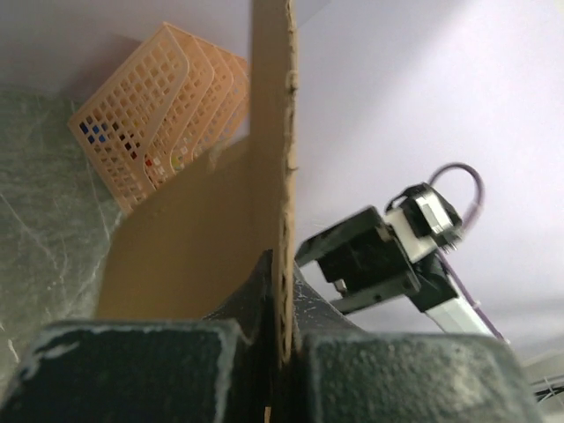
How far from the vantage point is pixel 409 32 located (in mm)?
789

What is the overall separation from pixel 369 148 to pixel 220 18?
0.446m

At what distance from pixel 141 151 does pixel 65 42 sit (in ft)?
0.695

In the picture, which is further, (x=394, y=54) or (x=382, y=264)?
(x=394, y=54)

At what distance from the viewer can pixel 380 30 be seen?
809 millimetres

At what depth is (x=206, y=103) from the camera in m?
0.712

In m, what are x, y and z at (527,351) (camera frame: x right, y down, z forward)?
(0.582, 0.324, 0.806)

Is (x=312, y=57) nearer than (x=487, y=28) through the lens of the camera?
No

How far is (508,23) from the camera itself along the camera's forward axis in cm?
72.8

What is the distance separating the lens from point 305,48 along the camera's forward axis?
2.864 ft

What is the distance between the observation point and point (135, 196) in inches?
24.77

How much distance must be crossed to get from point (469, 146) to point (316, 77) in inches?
15.81

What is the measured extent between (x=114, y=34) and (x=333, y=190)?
1.912 ft

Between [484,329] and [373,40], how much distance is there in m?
0.668

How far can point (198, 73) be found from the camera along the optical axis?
2.029 ft

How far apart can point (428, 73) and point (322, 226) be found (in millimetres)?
447

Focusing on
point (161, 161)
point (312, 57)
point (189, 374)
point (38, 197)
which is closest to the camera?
point (189, 374)

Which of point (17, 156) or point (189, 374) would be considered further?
point (17, 156)

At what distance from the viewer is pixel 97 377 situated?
0.031m

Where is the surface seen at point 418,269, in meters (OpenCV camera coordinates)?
(0.178, 0.072, 0.446)

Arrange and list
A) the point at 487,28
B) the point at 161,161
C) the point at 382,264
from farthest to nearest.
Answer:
the point at 487,28, the point at 161,161, the point at 382,264

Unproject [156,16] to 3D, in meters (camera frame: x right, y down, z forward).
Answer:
(-0.225, -0.356, 0.615)

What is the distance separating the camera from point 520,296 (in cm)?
79.6
